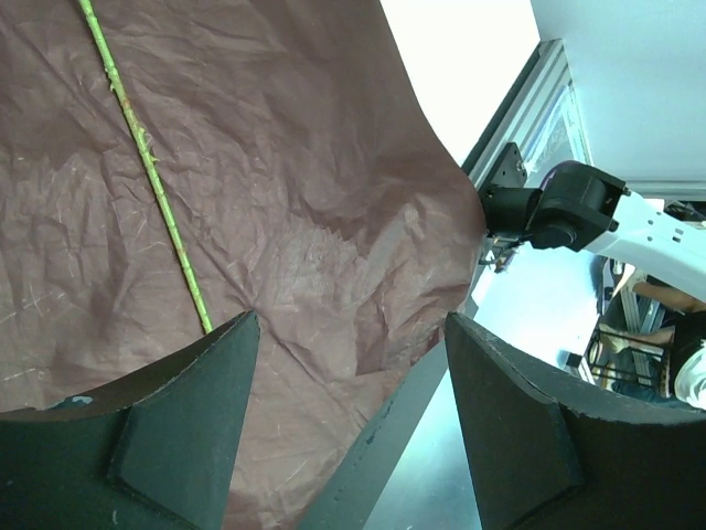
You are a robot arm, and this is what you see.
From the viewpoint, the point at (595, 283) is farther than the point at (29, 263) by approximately 60.4 cm.
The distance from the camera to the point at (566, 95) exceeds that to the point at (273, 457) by 29.7 cm.
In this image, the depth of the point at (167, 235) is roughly 28.9 cm.
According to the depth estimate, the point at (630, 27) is 57.5 cm from the camera.
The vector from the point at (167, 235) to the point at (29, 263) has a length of 7.8 cm.
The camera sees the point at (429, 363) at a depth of 50.0 cm.
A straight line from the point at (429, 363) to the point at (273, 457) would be 21.2 cm long.
